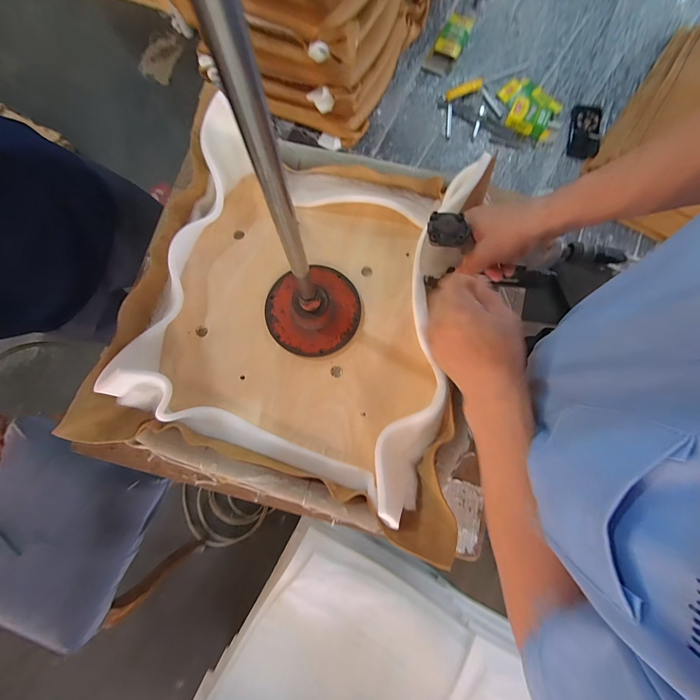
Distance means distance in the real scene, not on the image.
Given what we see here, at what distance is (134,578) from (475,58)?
2.287 meters

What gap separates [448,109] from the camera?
0.990 metres

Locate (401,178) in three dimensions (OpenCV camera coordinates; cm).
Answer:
(8.4, -27.7, 54.2)

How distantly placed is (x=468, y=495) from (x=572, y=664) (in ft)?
0.991

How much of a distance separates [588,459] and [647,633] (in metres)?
0.086

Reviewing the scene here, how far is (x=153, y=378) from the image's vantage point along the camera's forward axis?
44.6cm

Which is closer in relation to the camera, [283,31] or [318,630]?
[283,31]

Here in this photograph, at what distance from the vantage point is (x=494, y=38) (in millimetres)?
1023

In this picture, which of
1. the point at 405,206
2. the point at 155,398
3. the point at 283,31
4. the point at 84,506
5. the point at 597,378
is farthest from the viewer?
the point at 84,506

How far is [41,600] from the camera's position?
2.579 ft

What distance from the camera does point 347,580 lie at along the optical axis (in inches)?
38.08

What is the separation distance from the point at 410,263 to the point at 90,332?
70.0cm

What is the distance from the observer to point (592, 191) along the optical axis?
32.5 cm

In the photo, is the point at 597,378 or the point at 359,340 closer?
the point at 597,378

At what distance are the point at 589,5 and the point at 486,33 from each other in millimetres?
365

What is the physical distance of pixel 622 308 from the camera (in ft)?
0.828

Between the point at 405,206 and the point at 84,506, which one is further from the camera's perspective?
the point at 84,506

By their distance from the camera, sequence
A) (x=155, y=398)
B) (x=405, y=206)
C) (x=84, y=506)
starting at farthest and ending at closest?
(x=84, y=506) > (x=405, y=206) > (x=155, y=398)

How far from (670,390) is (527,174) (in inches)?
39.11

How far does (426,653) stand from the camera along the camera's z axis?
925 mm

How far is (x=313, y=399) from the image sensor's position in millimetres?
510

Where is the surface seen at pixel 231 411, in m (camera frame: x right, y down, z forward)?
(-0.178, 0.092, 0.502)

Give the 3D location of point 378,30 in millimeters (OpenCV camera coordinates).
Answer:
(74, -830, 871)
